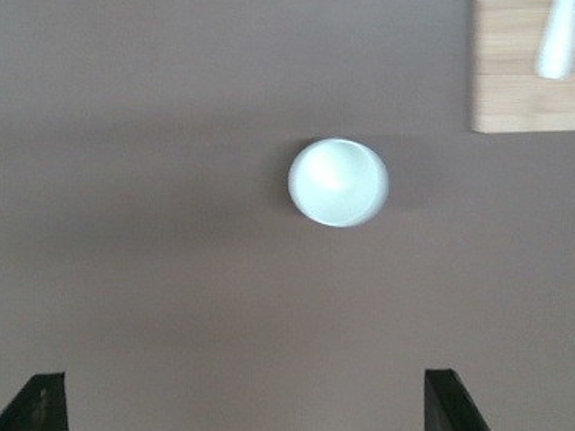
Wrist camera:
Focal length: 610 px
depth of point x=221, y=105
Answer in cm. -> About 58.1 cm.
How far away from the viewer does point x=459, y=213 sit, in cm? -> Approximately 60.3 cm.
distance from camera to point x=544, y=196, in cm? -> It's 59.4 cm away.
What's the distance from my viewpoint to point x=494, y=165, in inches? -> Around 23.1 in.
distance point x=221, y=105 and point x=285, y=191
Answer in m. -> Best guess: 0.105 m.
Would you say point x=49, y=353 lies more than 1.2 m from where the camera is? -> no
